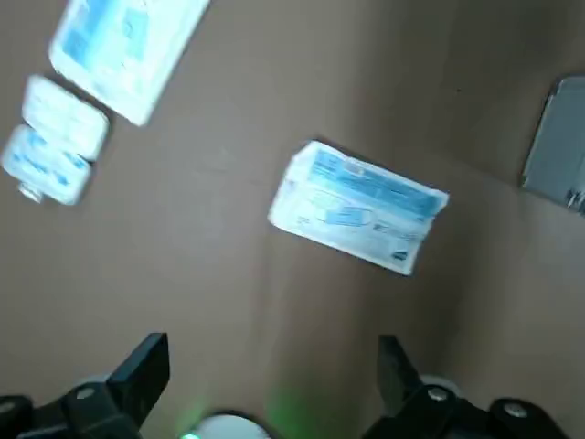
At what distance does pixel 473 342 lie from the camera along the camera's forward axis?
0.64 m

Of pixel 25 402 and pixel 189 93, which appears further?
pixel 189 93

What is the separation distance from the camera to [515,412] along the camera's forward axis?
0.09 metres

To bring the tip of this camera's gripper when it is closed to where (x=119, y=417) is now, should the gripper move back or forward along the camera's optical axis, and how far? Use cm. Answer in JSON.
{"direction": "back", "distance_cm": 7.7}

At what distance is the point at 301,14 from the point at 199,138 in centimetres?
22.4

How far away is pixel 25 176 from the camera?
54.0cm

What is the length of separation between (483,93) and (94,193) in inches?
23.89

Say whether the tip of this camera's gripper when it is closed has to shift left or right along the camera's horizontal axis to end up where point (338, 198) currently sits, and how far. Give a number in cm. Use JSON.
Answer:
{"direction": "right", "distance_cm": 7.6}

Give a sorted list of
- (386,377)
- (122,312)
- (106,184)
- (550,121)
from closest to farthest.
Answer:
(386,377) → (550,121) → (106,184) → (122,312)

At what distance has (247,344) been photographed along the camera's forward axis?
64.1 centimetres

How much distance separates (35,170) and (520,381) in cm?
91.4

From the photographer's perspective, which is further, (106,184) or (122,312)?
(122,312)

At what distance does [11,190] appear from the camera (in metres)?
0.56

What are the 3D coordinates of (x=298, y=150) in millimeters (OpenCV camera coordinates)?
(7, -112, 535)

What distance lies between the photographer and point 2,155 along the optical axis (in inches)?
21.32

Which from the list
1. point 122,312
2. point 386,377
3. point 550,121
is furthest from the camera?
point 122,312

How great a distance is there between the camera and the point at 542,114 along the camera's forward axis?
51.0cm

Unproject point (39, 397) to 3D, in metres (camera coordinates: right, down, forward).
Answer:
(-0.495, 0.336, 0.685)

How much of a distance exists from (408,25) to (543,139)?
0.25 metres

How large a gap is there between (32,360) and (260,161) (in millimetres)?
573

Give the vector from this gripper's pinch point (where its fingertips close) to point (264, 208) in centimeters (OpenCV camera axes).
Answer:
(-3.8, -7.7, 40.7)

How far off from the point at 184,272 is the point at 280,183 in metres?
0.22

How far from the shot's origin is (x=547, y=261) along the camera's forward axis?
58.5 cm

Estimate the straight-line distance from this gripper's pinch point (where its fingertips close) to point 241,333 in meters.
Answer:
0.51

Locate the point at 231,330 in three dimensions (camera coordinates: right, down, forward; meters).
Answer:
(-0.111, 0.189, 0.633)

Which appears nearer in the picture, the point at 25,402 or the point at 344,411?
the point at 25,402

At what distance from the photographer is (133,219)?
571 mm
